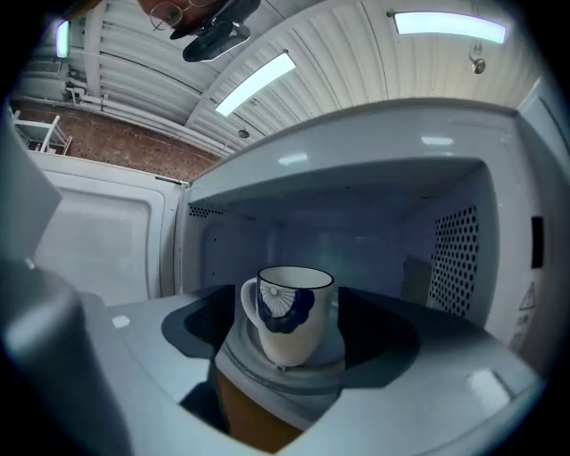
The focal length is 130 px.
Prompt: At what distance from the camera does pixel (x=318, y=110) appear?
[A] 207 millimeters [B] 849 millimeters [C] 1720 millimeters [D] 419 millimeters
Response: [C] 1720 millimeters

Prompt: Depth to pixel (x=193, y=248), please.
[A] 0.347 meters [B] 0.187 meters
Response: [B] 0.187 meters

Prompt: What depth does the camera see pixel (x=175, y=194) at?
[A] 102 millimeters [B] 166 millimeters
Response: [B] 166 millimeters

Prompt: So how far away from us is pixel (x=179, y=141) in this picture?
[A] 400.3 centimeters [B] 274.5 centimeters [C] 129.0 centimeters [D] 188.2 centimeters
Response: [D] 188.2 centimeters

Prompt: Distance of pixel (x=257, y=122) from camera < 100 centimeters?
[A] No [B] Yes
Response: [A] No

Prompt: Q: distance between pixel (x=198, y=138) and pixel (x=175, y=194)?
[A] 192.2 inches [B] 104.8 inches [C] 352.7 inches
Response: [B] 104.8 inches

